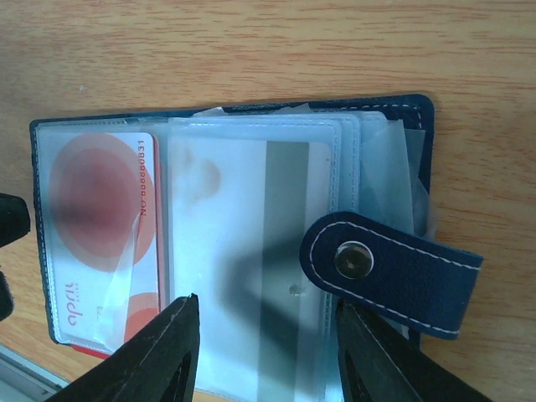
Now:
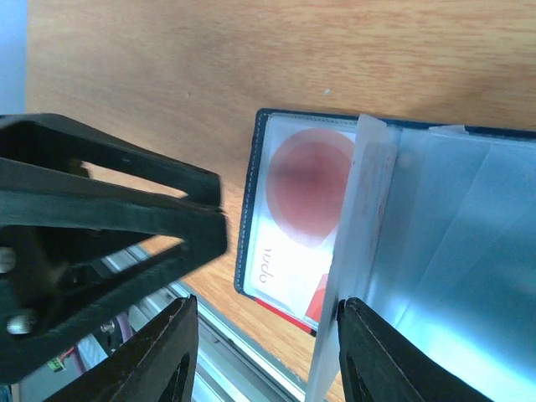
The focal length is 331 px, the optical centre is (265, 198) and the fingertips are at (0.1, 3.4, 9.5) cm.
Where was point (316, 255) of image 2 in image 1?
[115, 279]
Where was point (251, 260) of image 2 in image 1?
[56, 303]
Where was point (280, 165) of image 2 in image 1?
[60, 184]
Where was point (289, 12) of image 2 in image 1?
[28, 2]
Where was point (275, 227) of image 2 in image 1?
[70, 257]
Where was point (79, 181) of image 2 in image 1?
out of view
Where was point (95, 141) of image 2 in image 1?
out of view
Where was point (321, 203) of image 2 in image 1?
[109, 216]
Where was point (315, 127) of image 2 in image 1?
[83, 133]
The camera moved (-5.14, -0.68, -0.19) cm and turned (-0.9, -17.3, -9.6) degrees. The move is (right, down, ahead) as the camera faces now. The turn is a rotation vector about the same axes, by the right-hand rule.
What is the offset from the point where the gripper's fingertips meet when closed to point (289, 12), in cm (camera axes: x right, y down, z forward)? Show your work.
Match in image 1: (28, 2)
Lens distortion: small
Without the rotation = (28, 2) rotated by (0.9, 17.3, 9.6) degrees = (184, -3)
Disparity in x = 184 - 289 = -105 px
Pixels from centre = 184 - 265 = -81 px
Depth = (focal length × move right - pixels from centre × move ahead) / disparity = (331 × (-5.14) - (-81) × (-0.19)) / (-105) = (-1701.34 - 15.39) / (-105) = -1716.73 / (-105) = 16.3 cm
Right of the camera ≈ 1.2 cm
Down from the camera ≈ -9.3 cm
Offset = (right, down, depth) - fingertips = (1.2, -9.3, 16.3) - (0.1, 3.4, 9.5) = (1.1, -12.7, 6.8) cm
Between the fingers? no
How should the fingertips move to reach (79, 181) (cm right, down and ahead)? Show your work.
Match in image 1: out of view, so can't triangulate
Depth by eye ≈ 9.3 cm
Right of the camera = (x - centre x) × depth / focal length = (79 - 265) × 9.3 / 331 = -5.2 cm
Down from the camera = (y - centre y) × depth / focal length = (181 - 198) × 9.3 / 331 = -0.5 cm
Offset = (right, down, depth) - fingertips = (-5.2, -0.5, 9.3) - (0.1, 3.4, 9.5) = (-5.3, -3.9, -0.2) cm
Between the fingers? no
